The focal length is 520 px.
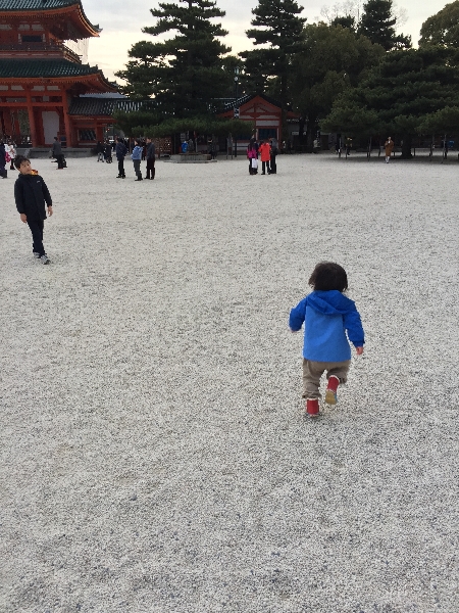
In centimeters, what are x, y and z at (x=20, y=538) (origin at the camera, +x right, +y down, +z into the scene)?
(-99, 110, 247)

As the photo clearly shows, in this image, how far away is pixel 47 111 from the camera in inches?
1422

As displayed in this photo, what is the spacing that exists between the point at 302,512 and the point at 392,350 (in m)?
2.23

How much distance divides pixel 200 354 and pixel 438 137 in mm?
45249

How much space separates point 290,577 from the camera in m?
2.22

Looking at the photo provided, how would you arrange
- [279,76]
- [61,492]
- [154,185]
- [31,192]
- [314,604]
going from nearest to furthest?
1. [314,604]
2. [61,492]
3. [31,192]
4. [154,185]
5. [279,76]

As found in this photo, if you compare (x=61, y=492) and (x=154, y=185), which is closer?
(x=61, y=492)

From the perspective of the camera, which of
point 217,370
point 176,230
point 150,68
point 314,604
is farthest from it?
point 150,68

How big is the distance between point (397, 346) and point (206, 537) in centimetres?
273

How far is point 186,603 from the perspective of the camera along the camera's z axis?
2104mm

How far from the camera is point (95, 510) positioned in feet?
8.68

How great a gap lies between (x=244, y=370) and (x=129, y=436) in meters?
1.21

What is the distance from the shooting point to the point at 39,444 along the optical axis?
3.23 meters

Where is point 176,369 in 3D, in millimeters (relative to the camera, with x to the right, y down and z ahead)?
(-423, 505, 4207)

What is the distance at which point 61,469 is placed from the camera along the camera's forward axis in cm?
298

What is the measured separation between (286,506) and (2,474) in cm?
160

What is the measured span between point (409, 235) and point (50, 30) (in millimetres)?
34074

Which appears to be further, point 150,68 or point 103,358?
point 150,68

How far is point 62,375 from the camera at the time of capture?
4152 millimetres

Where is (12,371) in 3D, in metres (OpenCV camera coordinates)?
(-1.76, 0.53, 4.24)

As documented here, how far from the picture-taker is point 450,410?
3.54 metres

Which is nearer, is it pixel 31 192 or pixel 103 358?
pixel 103 358

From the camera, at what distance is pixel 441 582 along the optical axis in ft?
7.14
